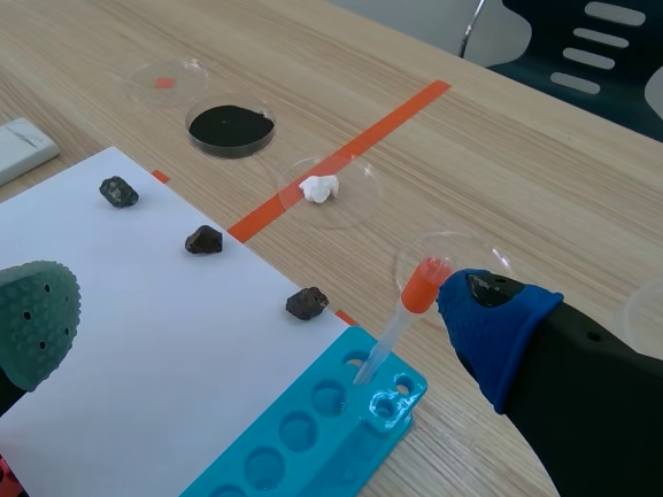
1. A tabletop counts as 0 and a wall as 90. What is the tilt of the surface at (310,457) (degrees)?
about 4 deg
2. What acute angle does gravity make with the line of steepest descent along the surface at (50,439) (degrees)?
about 90 deg
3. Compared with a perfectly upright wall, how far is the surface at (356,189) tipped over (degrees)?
about 90 deg
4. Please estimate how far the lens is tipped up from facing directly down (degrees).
about 39 deg
